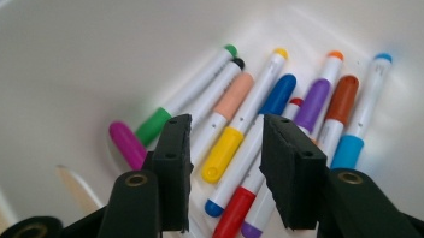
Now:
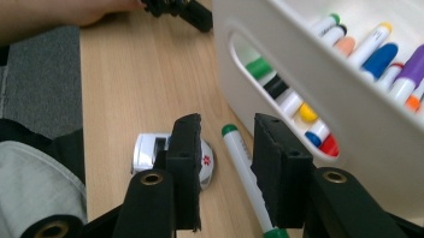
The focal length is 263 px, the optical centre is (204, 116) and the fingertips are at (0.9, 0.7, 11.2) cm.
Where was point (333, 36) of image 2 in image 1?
[228, 75]
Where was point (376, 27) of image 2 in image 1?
[271, 54]
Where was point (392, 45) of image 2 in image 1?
[289, 75]
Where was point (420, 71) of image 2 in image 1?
[313, 110]
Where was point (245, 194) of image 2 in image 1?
out of view
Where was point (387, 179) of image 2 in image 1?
out of view
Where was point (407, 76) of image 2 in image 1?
[304, 118]
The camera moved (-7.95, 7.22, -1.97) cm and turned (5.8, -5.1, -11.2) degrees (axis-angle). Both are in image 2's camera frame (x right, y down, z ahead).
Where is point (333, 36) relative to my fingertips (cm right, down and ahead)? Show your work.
Match in image 1: (228, 75)
Lens distortion: small
Without the rotation = (228, 75) rotated by (-5.8, 5.1, 11.2) degrees = (256, 109)
Disparity in x = 256 - 333 = -77 px
Pixels from centre = 256 - 204 = 52 px
Depth = (focal length × move right - pixels from centre × move ahead) / disparity = (263 × (-7.95) - 52 × (-1.97)) / (-77) = (-2090.85 - (-102.44)) / (-77) = -1988.41 / (-77) = 25.8 cm
Right of the camera = (x - centre x) × depth / focal length = (333 - 204) × 25.8 / 263 = 12.7 cm
Down from the camera = (y - centre y) × depth / focal length = (36 - 116) × 25.8 / 263 = -7.8 cm
From the fingertips = (right, down, depth) - fingertips = (12.7, -7.8, 25.8) - (0.9, 0.7, 11.2) = (11.8, -8.5, 14.6) cm
Between the fingers? no
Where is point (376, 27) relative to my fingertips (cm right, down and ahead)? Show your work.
Match in image 1: (271, 54)
Lens distortion: small
Without the rotation = (271, 54) rotated by (-5.8, 5.1, 11.2) degrees = (304, 97)
Disparity in x = 304 - 376 = -72 px
Pixels from centre = 304 - 204 = 100 px
Depth = (focal length × move right - pixels from centre × move ahead) / disparity = (263 × (-7.95) - 100 × (-1.97)) / (-72) = (-2090.85 - (-197)) / (-72) = -1893.85 / (-72) = 26.3 cm
Right of the camera ≈ 17.4 cm
Down from the camera ≈ -9.1 cm
From the fingertips = (right, down, depth) - fingertips = (17.4, -9.1, 26.3) - (0.9, 0.7, 11.2) = (16.5, -9.8, 15.1) cm
Between the fingers? no
